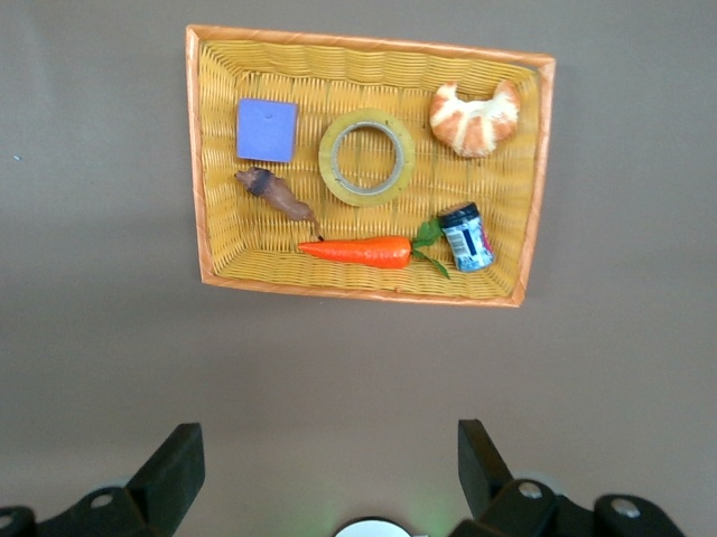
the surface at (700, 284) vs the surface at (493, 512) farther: surface at (700, 284)
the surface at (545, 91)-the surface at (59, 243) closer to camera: surface at (545, 91)
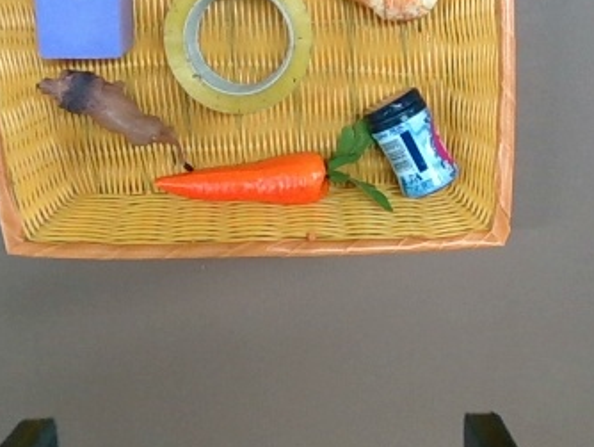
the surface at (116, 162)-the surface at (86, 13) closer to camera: surface at (86, 13)
